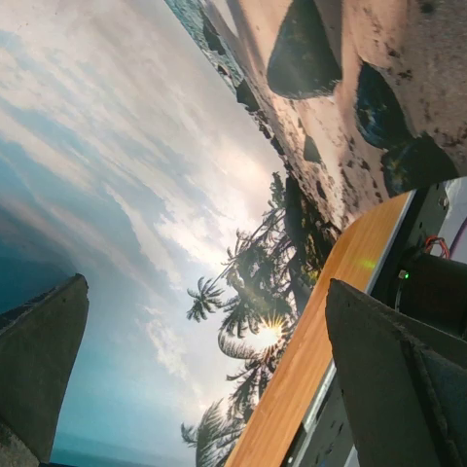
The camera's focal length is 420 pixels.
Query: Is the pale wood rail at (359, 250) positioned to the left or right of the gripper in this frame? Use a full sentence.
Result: The lateral correction needed for the pale wood rail at (359, 250) is to the right.
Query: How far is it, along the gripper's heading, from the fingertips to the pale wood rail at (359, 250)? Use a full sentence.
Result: The gripper's remaining advance to be level with the pale wood rail at (359, 250) is 107 millimeters.
